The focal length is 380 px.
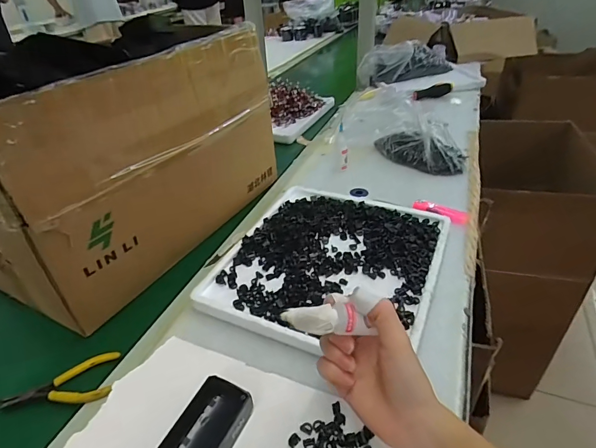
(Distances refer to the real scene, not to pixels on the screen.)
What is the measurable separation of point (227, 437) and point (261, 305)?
144 millimetres

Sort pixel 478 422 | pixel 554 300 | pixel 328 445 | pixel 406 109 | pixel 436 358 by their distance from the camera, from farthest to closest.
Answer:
pixel 554 300 > pixel 406 109 > pixel 478 422 > pixel 436 358 > pixel 328 445

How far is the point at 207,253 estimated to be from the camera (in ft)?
1.760

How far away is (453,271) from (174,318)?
34.1cm

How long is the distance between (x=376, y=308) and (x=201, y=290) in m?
0.237

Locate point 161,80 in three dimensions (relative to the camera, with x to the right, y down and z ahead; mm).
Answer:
(-152, -160, 423)

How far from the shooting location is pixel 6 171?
32.4 cm

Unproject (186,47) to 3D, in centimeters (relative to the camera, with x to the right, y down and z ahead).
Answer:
(-13.2, -20.9, 45.1)

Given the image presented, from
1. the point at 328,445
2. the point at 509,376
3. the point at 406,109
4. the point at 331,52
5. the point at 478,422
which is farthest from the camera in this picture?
the point at 331,52

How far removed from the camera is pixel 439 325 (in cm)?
39.6

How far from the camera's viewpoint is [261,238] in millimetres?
512

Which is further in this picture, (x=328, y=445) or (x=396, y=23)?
(x=396, y=23)

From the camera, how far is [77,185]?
369 millimetres

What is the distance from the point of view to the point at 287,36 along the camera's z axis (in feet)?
5.746

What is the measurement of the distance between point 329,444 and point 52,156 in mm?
351

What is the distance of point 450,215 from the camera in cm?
55.4

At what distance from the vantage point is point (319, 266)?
47.1 cm

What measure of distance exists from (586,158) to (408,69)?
0.500 metres

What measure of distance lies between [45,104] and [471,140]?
0.746 meters

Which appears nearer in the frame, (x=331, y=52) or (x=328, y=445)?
(x=328, y=445)

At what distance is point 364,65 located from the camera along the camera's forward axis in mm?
1076

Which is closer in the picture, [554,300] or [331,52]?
[554,300]

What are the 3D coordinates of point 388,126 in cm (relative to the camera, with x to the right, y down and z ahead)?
(17.5, -18.9, 73.5)
